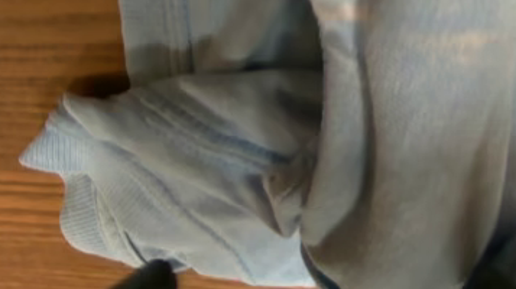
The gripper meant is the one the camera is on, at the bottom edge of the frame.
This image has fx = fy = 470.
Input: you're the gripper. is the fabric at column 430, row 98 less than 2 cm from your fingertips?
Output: Nope.
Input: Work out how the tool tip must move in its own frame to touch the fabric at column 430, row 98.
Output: Right by 2.0 cm, up by 3.8 cm, forward by 0.8 cm.
